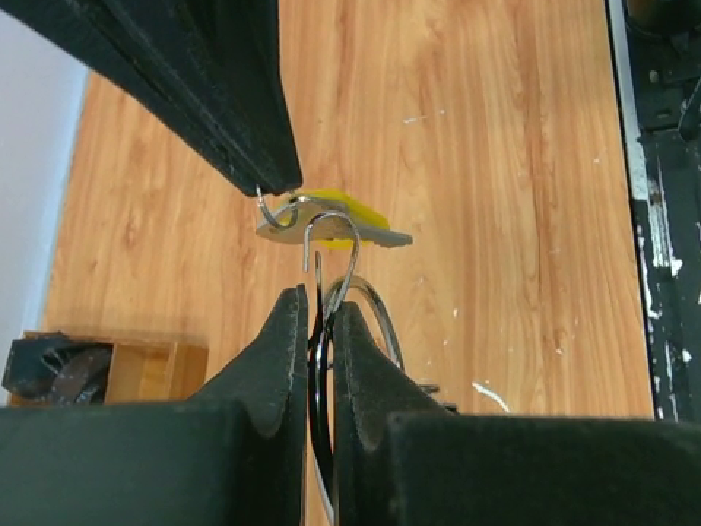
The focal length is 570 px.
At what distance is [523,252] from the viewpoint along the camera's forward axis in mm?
466

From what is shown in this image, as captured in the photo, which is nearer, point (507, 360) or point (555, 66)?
point (507, 360)

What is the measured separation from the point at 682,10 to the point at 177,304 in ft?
1.768

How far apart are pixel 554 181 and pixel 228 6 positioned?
396mm

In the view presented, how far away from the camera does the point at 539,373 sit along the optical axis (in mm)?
439

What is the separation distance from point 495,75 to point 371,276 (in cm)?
21.5

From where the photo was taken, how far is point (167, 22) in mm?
103

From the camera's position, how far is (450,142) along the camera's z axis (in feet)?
1.707

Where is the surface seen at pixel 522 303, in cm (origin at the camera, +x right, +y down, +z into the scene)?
(13.5, 3.1, 45.8)

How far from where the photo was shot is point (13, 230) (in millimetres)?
745

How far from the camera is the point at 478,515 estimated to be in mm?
31

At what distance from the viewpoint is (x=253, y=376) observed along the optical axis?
3.47 inches

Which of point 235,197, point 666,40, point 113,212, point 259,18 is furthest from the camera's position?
point 113,212

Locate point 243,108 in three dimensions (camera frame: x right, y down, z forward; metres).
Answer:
(-0.023, -0.033, 0.120)

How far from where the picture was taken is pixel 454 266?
1.610ft

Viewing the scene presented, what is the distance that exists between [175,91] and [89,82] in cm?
83.9

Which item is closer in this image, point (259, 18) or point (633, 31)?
point (259, 18)

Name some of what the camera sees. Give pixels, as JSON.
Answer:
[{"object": "yellow-headed key", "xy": [304, 219]}, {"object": "keyring", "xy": [359, 297]}]
